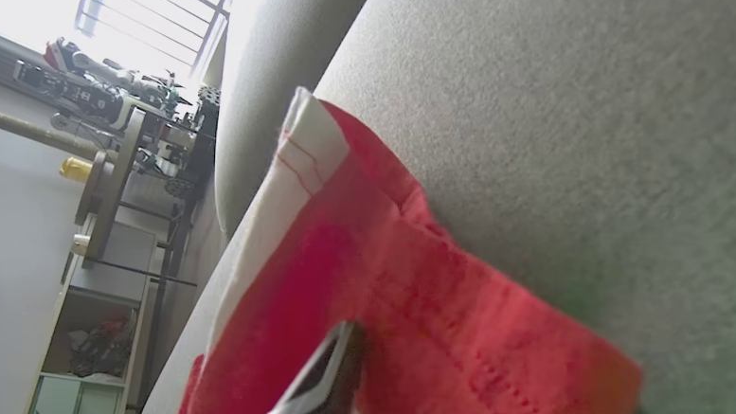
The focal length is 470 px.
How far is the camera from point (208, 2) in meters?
3.822

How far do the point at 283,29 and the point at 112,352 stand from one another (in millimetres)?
2404

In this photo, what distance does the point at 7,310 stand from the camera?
8.523 ft

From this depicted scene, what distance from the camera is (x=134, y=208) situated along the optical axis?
120.50 inches

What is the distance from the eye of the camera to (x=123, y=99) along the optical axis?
281.8 centimetres

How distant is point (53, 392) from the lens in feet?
6.620

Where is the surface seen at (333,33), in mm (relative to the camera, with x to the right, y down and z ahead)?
(-29, -158, 479)

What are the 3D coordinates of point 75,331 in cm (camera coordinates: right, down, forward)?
(-149.9, 64.8, 257.0)

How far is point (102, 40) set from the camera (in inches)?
153.91

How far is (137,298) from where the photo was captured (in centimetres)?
256.4

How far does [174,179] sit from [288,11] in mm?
2746

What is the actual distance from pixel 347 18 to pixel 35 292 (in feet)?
9.660

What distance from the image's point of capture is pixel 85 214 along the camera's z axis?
9.576 feet

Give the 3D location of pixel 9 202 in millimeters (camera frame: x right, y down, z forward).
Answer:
(-2080, -7, 3089)

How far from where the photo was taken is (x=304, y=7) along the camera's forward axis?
487 millimetres

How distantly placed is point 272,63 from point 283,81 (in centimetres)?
2.1
